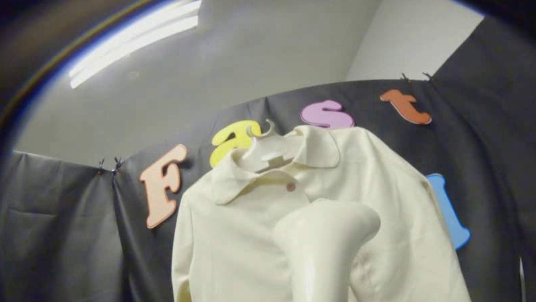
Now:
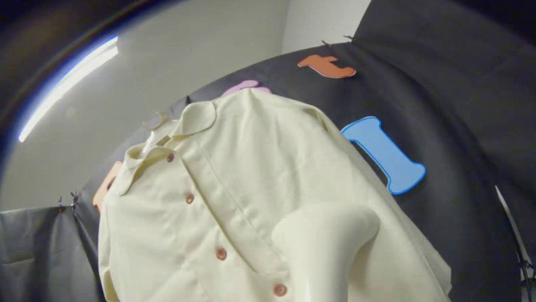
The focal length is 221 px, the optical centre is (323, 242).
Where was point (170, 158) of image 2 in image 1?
[290, 187]
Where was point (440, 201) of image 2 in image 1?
[475, 265]
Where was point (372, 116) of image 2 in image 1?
[439, 174]
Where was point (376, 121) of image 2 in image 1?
[441, 179]
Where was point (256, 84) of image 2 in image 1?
[339, 108]
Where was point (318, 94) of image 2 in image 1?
[394, 134]
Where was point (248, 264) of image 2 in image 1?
out of view
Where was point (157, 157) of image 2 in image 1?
[274, 180]
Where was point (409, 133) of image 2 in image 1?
[466, 196]
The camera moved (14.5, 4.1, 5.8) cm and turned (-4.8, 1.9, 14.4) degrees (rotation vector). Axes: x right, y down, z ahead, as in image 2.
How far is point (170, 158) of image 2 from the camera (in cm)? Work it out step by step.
In image 1: (290, 187)
Lens distortion: too large to triangulate
Estimated depth ≈ 25.2 cm
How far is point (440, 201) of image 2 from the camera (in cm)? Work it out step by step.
In image 1: (475, 265)
Lens distortion: too large to triangulate
Estimated depth ≈ 57.0 cm
